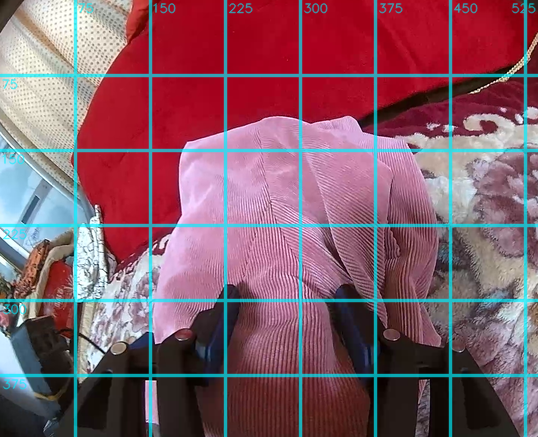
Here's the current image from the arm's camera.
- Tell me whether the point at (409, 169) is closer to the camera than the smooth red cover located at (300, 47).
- Yep
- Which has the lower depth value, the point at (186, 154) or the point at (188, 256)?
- The point at (188, 256)
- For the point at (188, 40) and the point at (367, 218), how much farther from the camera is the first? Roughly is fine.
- 227 mm
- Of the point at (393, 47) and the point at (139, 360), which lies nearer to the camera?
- The point at (139, 360)
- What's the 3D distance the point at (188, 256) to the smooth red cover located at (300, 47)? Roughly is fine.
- 321 mm
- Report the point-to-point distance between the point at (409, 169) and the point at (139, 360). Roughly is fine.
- 166 mm
